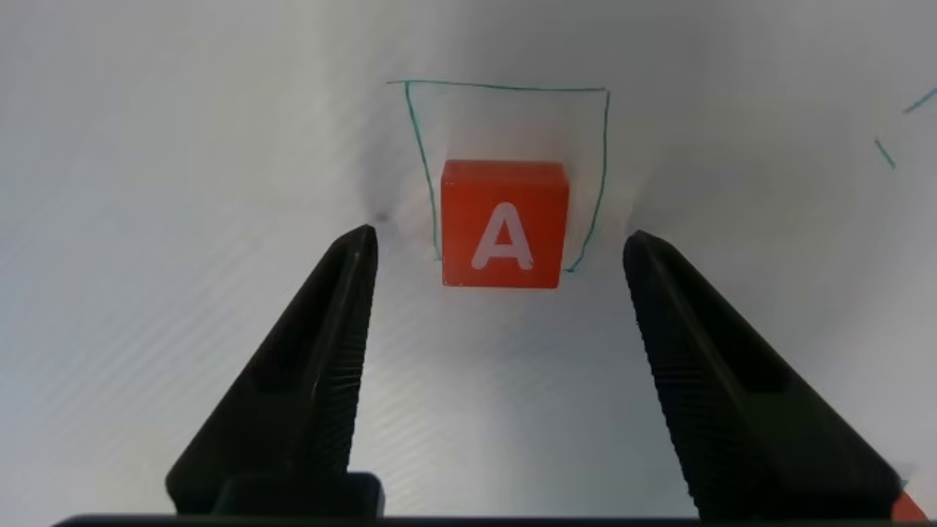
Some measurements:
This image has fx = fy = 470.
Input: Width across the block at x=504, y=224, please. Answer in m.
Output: 0.030 m
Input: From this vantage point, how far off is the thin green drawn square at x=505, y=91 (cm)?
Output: 11.2 cm
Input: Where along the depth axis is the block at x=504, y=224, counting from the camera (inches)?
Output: 4.4 in
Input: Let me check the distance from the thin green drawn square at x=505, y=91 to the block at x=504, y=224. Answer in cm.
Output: 3.2 cm
